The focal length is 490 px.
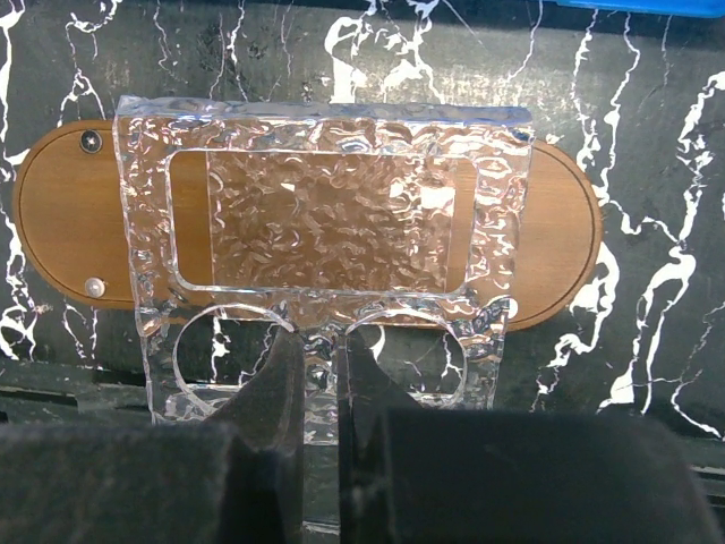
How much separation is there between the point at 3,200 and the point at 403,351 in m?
0.257

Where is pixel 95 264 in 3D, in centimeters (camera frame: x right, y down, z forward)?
(-14.6, -0.4, 25.9)

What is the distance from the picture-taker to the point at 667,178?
10.71 inches

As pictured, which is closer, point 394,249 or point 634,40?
point 394,249

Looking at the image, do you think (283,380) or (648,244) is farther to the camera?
(648,244)

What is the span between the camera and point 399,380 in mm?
300

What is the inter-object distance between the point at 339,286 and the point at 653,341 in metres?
0.239

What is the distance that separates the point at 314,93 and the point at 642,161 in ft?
0.589

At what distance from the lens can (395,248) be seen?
0.418 ft

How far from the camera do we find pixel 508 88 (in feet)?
0.866

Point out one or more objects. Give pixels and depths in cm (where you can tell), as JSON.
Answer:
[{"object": "clear plastic holder", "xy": [329, 217]}, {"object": "tray", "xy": [61, 227], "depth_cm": 25.6}]

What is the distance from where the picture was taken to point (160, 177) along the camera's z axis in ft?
0.389

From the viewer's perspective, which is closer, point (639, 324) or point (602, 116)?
point (602, 116)

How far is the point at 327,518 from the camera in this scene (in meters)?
0.318

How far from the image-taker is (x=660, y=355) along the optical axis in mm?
293

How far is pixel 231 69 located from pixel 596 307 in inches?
9.60

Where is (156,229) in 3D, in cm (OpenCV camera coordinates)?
(-5.3, -1.1, 12.3)

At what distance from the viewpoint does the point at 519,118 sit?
120mm
